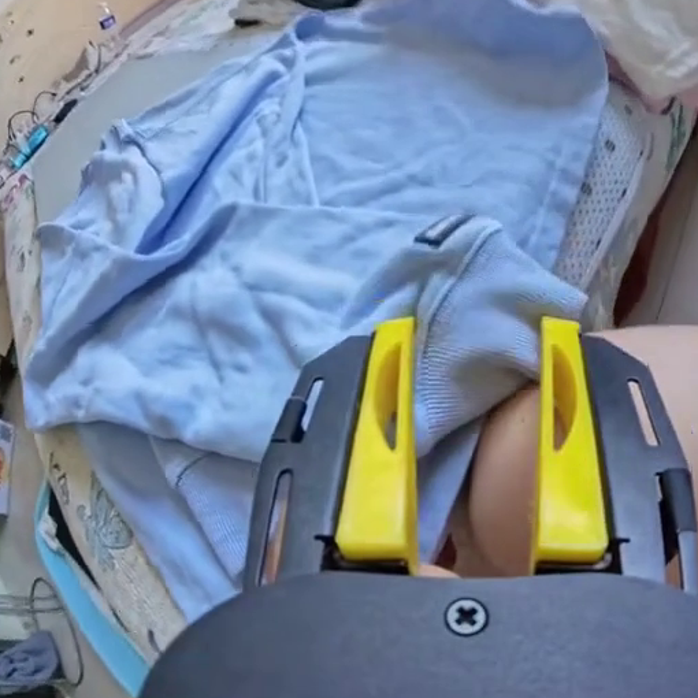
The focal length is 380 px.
(1) Which is farther from the spot the photo was taken from, the surface at (x=147, y=461) or the surface at (x=304, y=471)?
A: the surface at (x=147, y=461) B: the surface at (x=304, y=471)
Solution: A
(2) Which sits closer to the camera, the surface at (x=383, y=367) or the surface at (x=178, y=316), in this frame?
A: the surface at (x=178, y=316) B: the surface at (x=383, y=367)
Solution: B
(3) Please report the distance between the lens and the surface at (x=188, y=322).
A: 14.4 cm B: 24.3 cm C: 8.6 cm D: 40.9 cm
Solution: B
